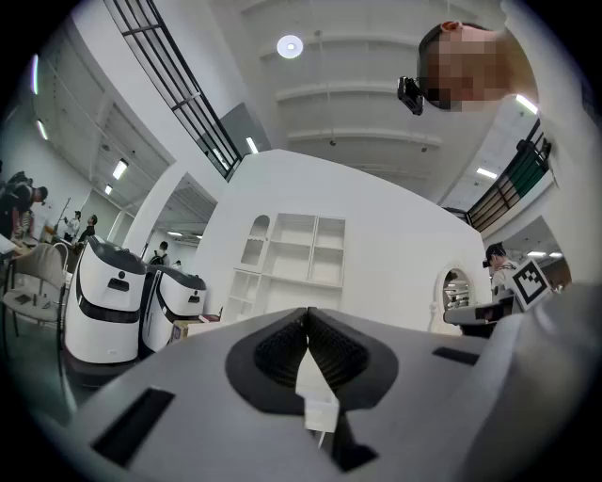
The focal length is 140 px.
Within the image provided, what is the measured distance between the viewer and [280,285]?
142.6 centimetres

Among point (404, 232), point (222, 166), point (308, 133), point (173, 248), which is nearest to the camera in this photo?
point (404, 232)

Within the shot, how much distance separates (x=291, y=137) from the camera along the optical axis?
470.3cm

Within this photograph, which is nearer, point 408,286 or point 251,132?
point 408,286

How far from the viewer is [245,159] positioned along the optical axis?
273.1 cm

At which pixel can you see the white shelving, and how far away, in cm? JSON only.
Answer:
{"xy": [292, 264], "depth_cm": 145.7}

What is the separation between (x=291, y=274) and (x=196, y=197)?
2553 mm

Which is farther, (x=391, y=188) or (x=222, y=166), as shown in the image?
(x=222, y=166)

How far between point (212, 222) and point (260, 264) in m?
1.506

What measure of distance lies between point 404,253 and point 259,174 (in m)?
2.500

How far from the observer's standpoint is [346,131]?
4052 millimetres

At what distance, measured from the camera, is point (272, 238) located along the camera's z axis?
1.352m

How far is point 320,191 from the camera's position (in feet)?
6.129

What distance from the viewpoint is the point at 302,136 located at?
4549 mm

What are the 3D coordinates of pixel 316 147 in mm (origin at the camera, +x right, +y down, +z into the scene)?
(433, -3502, 4852)

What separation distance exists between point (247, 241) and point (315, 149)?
5.083m

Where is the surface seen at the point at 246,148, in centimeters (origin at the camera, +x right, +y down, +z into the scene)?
(-209.6, -328.3, 440.6)

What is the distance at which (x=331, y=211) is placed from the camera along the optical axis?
66.82 inches
